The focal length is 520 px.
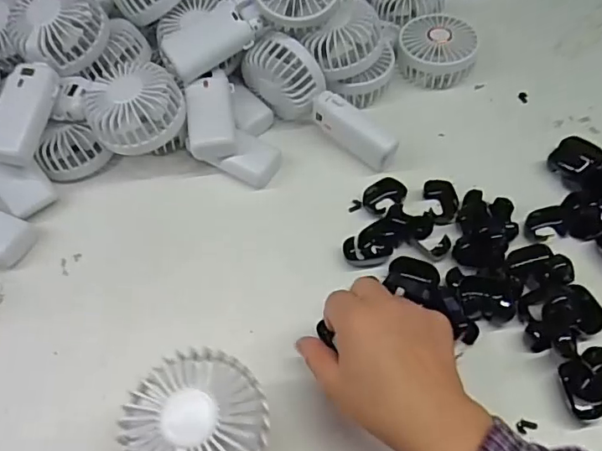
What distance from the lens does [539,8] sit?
0.675 metres

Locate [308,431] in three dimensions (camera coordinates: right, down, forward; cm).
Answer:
(0.5, 15.4, 38.9)

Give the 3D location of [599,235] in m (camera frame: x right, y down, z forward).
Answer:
(0.267, 0.009, 0.467)

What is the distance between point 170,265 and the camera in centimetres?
48.2

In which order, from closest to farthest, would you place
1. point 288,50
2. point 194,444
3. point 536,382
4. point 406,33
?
point 194,444
point 536,382
point 288,50
point 406,33

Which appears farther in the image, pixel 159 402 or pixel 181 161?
pixel 181 161

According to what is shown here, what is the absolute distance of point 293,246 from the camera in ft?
1.614

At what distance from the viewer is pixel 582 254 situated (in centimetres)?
46.5

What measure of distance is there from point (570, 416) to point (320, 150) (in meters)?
0.326

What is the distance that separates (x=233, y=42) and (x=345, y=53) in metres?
0.109

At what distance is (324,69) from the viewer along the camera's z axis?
0.522 metres

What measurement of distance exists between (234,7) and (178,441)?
384 millimetres

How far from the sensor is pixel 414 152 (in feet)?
1.769

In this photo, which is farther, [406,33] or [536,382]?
[406,33]

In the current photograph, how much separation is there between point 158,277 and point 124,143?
12.5 centimetres

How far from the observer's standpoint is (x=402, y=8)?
2.028 feet

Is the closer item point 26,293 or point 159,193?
point 26,293

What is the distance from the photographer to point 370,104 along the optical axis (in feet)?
1.877

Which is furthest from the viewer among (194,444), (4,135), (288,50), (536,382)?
(288,50)

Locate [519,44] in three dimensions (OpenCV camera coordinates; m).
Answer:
(0.269, -0.222, 0.640)

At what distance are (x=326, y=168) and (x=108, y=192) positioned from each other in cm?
22.0

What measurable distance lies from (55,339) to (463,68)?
0.485 m

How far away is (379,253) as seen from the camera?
47.2 cm
